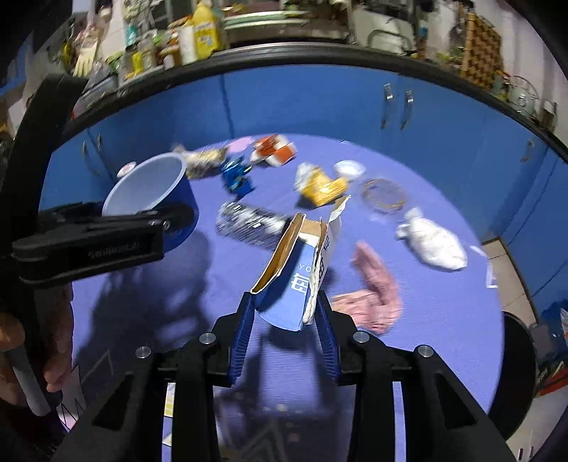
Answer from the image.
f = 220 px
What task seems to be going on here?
Picking up litter with grippers
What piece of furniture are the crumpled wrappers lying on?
A blue table
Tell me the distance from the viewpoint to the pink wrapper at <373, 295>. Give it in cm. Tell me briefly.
About 15.3 cm from the camera.
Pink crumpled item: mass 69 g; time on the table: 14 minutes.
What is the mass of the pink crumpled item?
The pink crumpled item has a mass of 69 g.
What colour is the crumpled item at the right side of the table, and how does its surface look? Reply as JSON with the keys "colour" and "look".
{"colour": "white", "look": "crumpled"}
